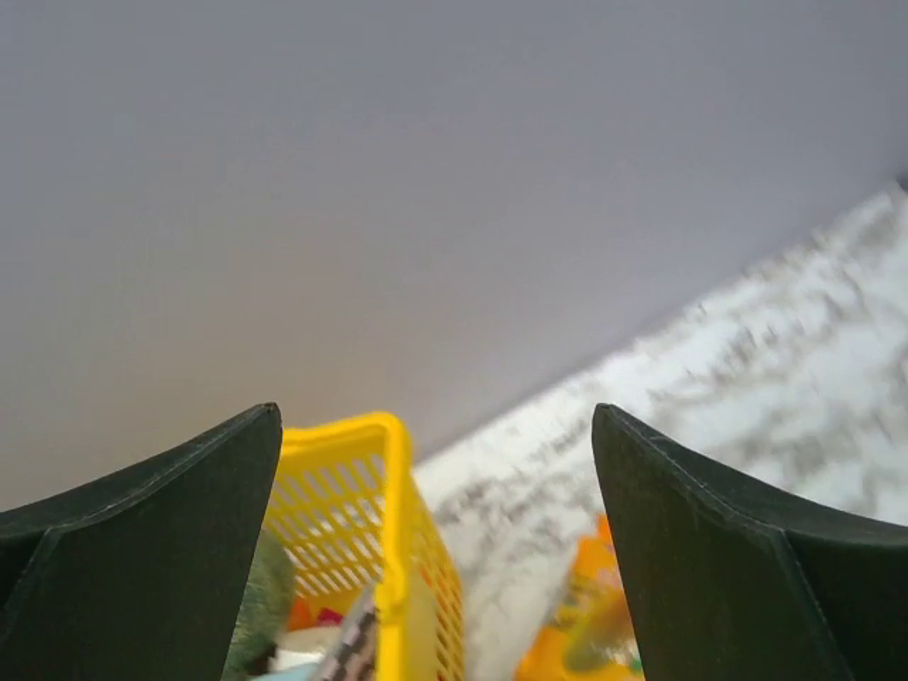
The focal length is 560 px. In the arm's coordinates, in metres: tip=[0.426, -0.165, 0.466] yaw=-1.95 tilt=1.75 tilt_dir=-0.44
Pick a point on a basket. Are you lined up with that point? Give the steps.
Basket: at (348, 511)
Spot straight below the gripper: below the picture
Offset right in the picture: about -0.195 m
Offset up in the picture: about 0.194 m
Picture right, in the arm's axes = (cos(yaw), sin(yaw)) = (cos(-1.95), sin(-1.95)) = (-0.370, -0.929)
Picture up, in the arm's axes = (-sin(yaw), cos(yaw)) = (0.929, -0.370)
Move = offset right * picture right + offset up * picture up = -0.195 * (-0.370, -0.929) + 0.194 * (0.929, -0.370) = (0.252, 0.109) m
Target = tip + move = (0.426, -0.165) + (0.252, 0.109) = (0.678, -0.056) m
Distance to move = sqrt(0.252^2 + 0.109^2) = 0.275 m
Lined up (within 0.02 m)? 0.275 >= 0.02, so no
